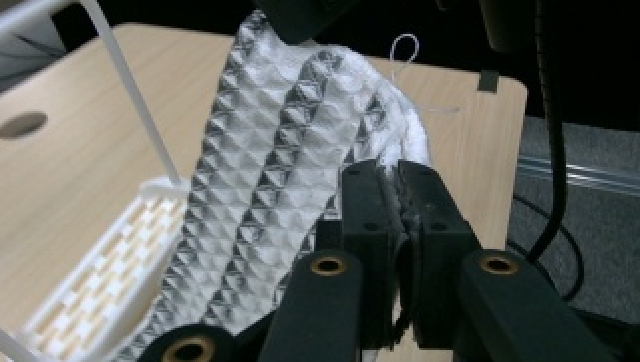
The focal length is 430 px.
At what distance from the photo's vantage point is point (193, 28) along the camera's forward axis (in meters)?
1.426

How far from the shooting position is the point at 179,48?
0.597m

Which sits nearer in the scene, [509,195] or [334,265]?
[334,265]

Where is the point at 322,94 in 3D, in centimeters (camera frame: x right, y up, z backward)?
(0.1, 3.0, -14.7)

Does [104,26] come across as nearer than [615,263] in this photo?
Yes

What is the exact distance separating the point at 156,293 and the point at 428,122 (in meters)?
0.292

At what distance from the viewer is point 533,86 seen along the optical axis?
1116 millimetres

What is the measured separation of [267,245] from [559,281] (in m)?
1.035

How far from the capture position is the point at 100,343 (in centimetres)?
27.5

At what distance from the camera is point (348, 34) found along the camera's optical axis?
1.176 meters

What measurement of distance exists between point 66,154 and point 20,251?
12.2 cm

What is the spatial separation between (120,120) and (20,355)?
0.286 m

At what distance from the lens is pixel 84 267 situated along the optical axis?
33.0 centimetres

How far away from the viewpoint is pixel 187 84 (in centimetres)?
52.8

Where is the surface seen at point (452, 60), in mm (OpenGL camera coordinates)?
(355, 323, -1123)

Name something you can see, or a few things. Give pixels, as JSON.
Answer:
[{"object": "cloth", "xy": [271, 166]}]

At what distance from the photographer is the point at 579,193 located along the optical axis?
45.93 inches

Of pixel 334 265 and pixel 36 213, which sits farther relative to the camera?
pixel 36 213
